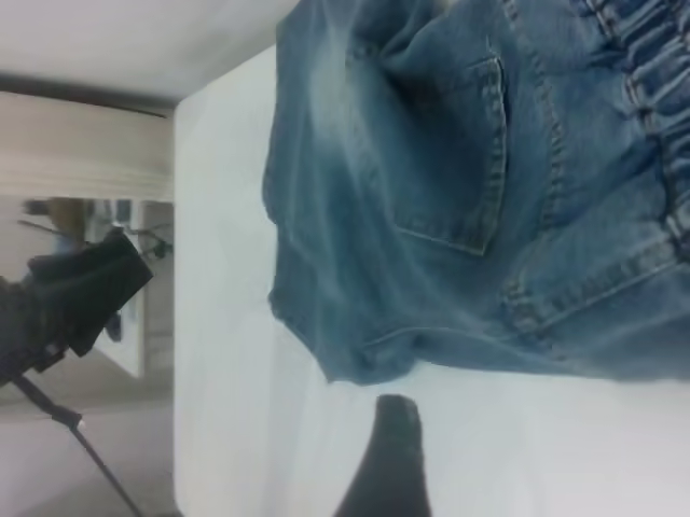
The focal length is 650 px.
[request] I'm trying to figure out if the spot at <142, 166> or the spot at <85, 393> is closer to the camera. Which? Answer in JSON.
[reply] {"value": "spot at <142, 166>"}
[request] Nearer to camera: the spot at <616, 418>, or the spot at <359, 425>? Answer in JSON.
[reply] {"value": "spot at <616, 418>"}
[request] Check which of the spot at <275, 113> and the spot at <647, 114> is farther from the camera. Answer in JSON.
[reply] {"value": "spot at <275, 113>"}
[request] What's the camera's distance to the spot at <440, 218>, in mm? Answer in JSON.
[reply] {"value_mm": 332}
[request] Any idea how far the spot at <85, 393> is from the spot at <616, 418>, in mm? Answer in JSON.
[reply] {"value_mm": 3443}
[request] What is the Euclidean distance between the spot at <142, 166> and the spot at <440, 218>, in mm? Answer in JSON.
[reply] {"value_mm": 867}
